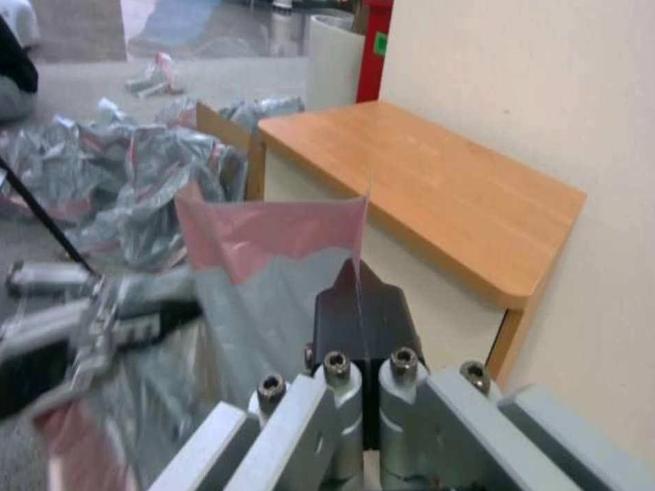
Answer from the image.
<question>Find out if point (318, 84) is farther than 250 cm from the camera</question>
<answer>No</answer>
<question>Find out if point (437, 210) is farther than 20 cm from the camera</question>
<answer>Yes</answer>
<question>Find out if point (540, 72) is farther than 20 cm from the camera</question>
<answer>Yes</answer>
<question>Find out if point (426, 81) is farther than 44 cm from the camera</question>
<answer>Yes</answer>
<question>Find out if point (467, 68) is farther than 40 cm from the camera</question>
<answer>Yes</answer>
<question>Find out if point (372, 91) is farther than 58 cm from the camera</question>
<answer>Yes</answer>
